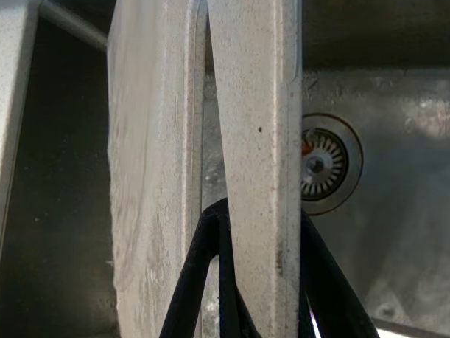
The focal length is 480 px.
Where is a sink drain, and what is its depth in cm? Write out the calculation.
Pixel: (331, 153)
Opposite edges: (331, 209), (332, 115)
Apparent span = sqrt((332 - 331)**2 + (209 - 115)**2) = 94 px
Actual span ~ 10.6 cm
Distance from the camera = focal length * actual span / apparent span = 480 * 10.6 / 94 = 54.1 cm
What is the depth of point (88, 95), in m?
0.574
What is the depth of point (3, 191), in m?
0.506
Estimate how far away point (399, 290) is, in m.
0.481
